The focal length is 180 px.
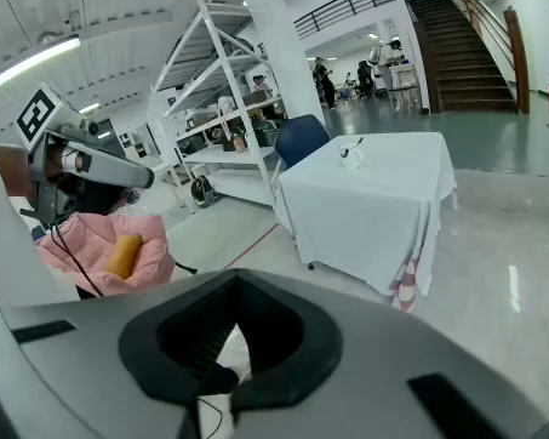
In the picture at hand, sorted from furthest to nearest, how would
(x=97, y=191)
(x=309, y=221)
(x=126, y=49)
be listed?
1. (x=126, y=49)
2. (x=309, y=221)
3. (x=97, y=191)

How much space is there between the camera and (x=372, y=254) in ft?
2.485

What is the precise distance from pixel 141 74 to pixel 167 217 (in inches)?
139.29

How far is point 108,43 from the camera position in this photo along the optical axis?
1224 mm

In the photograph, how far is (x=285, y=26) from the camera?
1021 millimetres

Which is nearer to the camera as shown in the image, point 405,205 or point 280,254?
point 405,205

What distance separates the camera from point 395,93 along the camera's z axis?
2543 millimetres

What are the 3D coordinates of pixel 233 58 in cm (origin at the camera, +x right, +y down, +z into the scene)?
(-28.4, -124.6, 106.9)

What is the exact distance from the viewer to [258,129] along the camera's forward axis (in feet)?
5.254

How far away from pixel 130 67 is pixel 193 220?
361.7cm

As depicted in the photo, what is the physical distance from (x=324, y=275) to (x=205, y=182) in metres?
1.924

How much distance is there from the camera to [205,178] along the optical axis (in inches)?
93.62

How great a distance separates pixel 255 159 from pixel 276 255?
2.684 ft

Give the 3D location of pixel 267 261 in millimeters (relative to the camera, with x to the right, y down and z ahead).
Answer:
(-52, 325, 1443)

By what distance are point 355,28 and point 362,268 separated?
7149mm

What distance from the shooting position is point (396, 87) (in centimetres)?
236.8

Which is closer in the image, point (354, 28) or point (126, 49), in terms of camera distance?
point (126, 49)

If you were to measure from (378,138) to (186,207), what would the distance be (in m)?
2.662

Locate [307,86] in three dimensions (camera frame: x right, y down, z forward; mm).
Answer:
(326, -1130, 1344)

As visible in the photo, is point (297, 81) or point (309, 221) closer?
point (309, 221)

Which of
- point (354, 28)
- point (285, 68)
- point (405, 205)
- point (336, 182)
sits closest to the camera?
point (405, 205)

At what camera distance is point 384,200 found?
1.862 feet

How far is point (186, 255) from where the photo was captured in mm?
1765
